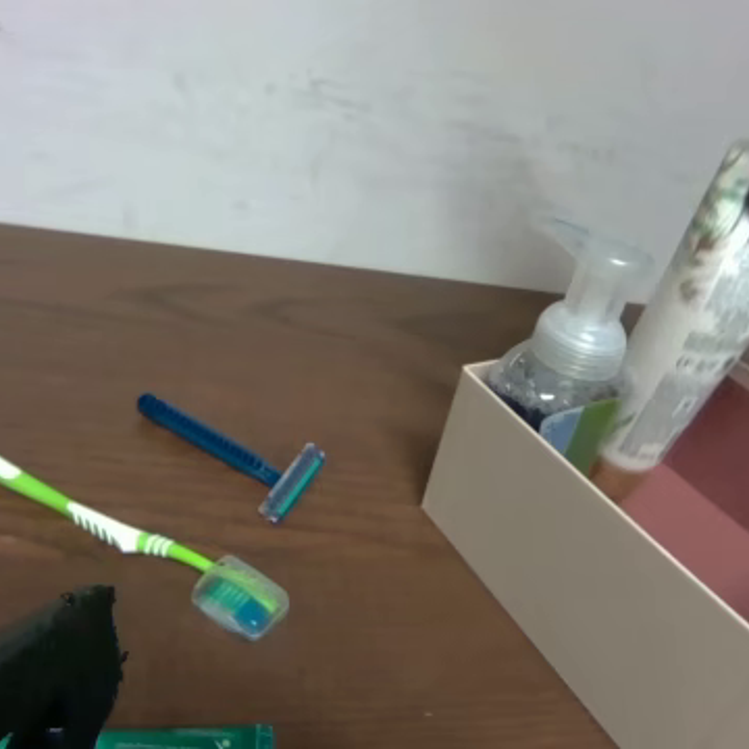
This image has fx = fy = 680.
What's the distance from the claw tips to the green toothbrush in centimeters?
Answer:
The distance separating the green toothbrush from the fingertips is 21.7 centimeters.
What's the distance from the claw tips to the box seen at x=627, y=583 in centimeters?
Answer:
The distance separating the box seen at x=627, y=583 from the fingertips is 18.8 centimeters.
What's the distance from the claw tips to the blue handle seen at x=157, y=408 in centimeters?
Answer:
The distance separating the blue handle from the fingertips is 32.4 centimeters.
